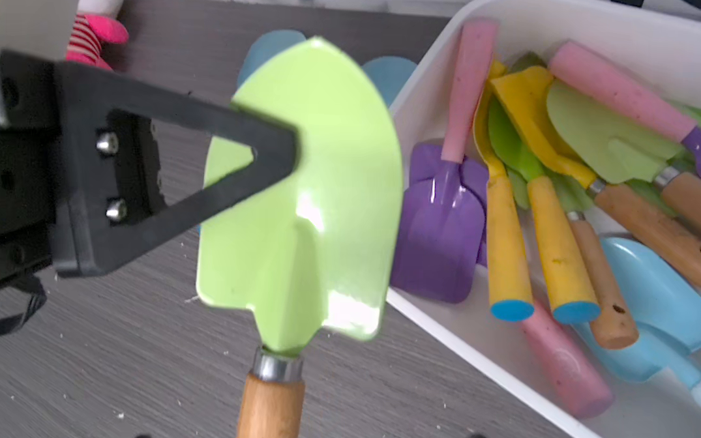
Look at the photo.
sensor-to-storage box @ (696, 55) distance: 12.2 inches
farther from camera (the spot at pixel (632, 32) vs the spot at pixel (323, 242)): The spot at pixel (632, 32)
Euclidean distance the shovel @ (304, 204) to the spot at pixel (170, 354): 12.3 inches
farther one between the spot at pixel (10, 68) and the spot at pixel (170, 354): The spot at pixel (170, 354)
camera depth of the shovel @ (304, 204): 6.1 inches
